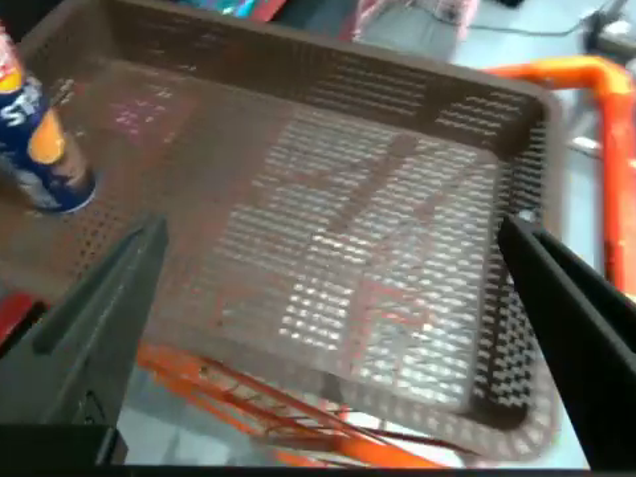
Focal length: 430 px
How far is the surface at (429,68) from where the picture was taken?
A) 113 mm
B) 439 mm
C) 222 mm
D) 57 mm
B) 439 mm
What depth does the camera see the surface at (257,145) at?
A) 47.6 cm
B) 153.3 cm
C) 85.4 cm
A) 47.6 cm
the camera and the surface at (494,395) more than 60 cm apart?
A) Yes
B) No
B) No
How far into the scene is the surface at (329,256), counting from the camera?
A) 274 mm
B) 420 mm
B) 420 mm
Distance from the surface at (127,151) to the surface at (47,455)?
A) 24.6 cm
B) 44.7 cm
B) 44.7 cm
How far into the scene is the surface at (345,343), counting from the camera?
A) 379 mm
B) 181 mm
A) 379 mm
